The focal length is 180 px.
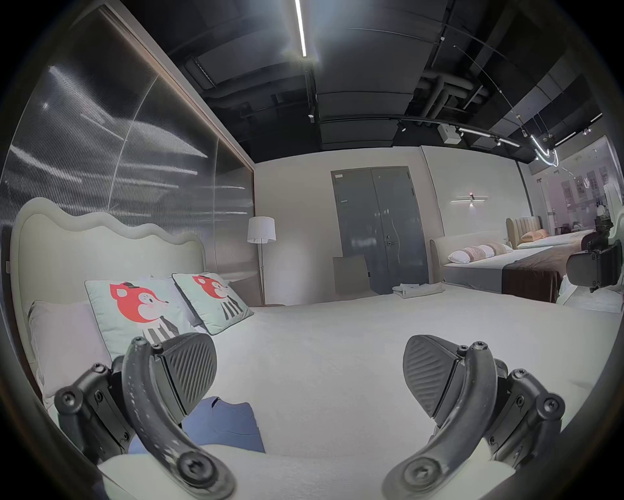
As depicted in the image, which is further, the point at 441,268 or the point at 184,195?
the point at 441,268

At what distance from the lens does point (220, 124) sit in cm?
188.1

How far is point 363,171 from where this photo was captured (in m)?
2.978

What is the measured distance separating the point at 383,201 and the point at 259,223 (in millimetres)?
2044

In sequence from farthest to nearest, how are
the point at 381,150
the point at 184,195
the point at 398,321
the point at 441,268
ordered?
the point at 381,150, the point at 441,268, the point at 184,195, the point at 398,321

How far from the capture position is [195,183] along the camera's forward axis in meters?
1.506

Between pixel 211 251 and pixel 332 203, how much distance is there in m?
2.008

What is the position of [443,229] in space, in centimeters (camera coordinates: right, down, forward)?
(232.7, -36.5, 276.0)

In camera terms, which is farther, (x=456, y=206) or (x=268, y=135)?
(x=268, y=135)

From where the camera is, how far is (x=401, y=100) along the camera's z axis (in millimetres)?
1789

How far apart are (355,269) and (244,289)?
4.728 feet

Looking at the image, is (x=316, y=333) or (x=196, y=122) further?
(x=196, y=122)

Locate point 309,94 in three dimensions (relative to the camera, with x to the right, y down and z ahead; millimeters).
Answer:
(-38, -1851, 1704)

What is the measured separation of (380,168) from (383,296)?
2573 millimetres

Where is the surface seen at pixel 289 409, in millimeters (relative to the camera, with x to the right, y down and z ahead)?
(-48, 330, 287)

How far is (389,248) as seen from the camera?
2.859 m

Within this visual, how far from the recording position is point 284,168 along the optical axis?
3.093m

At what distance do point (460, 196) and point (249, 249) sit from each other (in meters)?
3.939

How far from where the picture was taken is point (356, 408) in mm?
268

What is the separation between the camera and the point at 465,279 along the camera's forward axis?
1889 millimetres

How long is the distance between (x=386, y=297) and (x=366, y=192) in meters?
2.225

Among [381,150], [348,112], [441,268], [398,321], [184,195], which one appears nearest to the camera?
[398,321]

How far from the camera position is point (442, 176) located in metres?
2.811
